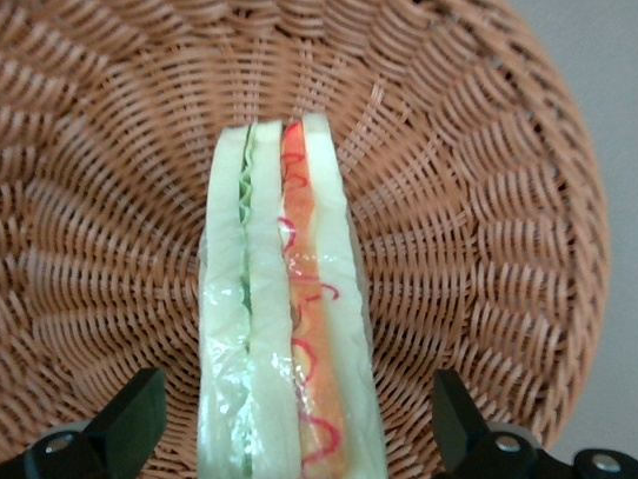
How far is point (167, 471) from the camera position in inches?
9.17

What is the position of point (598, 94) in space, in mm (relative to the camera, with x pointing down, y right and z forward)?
(-68, 132, 207)

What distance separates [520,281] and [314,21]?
145 mm

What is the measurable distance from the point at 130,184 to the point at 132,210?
12 millimetres

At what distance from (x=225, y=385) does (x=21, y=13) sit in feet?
0.500

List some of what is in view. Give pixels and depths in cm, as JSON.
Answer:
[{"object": "sandwich", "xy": [286, 331], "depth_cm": 13.3}]

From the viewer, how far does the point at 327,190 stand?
0.165 m

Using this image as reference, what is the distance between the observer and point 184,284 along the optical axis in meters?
0.221

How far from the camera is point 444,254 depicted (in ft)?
0.719

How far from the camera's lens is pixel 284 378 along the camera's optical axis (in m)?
0.126

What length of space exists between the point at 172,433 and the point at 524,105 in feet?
0.730

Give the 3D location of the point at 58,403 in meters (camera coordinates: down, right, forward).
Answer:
(0.079, -0.125, 0.225)

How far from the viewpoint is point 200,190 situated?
0.212m

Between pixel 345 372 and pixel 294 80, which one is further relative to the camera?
pixel 294 80

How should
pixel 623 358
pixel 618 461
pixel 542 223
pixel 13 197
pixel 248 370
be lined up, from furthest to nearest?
pixel 623 358 → pixel 13 197 → pixel 542 223 → pixel 248 370 → pixel 618 461

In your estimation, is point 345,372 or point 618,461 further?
point 345,372

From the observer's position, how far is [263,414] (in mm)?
121

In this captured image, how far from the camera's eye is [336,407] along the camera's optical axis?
12.4 cm
